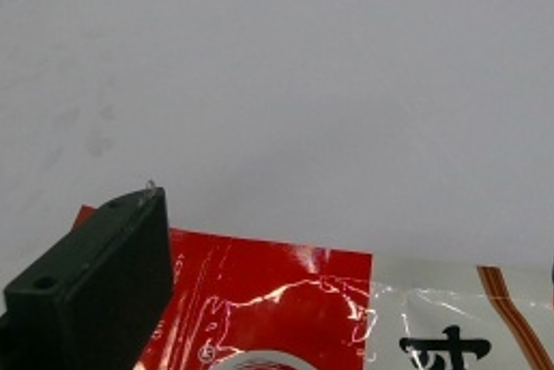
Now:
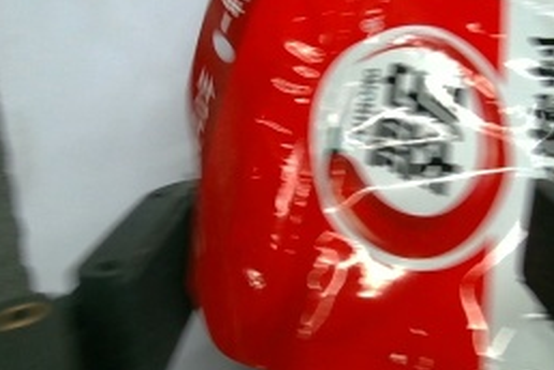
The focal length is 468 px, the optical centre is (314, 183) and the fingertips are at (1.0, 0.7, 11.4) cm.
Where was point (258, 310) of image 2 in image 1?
out of view
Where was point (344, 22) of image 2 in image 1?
[171, 357]
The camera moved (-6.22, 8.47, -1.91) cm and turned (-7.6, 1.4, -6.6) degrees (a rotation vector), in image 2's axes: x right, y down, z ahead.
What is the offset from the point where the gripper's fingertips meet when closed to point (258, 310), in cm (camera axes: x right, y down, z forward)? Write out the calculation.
Match in image 1: out of view, so can't triangulate
Estimated depth ≈ 12.0 cm
Right of the camera = (x - centre x) * depth / focal length = (258 - 314) * 12.0 / 468 = -1.4 cm
Down from the camera = (y - centre y) * depth / focal length = (310 - 183) * 12.0 / 468 = 3.3 cm
Offset = (right, down, depth) - fingertips = (-1.4, 3.3, 12.0) - (1.0, 0.7, 11.4) = (-2.4, 2.6, 0.6) cm
Would the fingertips close on that exact spot? no
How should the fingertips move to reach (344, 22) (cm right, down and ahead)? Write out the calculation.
Match in image 1: (171, 357)
Lens distortion: small
With the camera's turn undone = (171, 357) rotated by (7.6, -1.4, 6.6) degrees = (149, 273)
Parallax in y = 273 - 22 = 251 px
Pixels from centre = 273 - 183 = 90 px
Depth = (focal length * move down - pixels from centre * move ahead) / parallax = (468 * 8.47 - 90 * (-1.91)) / 251 = (3963.96 - (-171.9)) / 251 = 4135.86 / 251 = 16.5 cm
Right of the camera = (x - centre x) * depth / focal length = (344 - 314) * 16.5 / 468 = 1.1 cm
Down from the camera = (y - centre y) * depth / focal length = (22 - 183) * 16.5 / 468 = -5.7 cm
Offset = (right, down, depth) - fingertips = (1.1, -5.7, 16.5) - (1.0, 0.7, 11.4) = (0.1, -6.4, 5.1) cm
Would the fingertips close on that exact spot? no
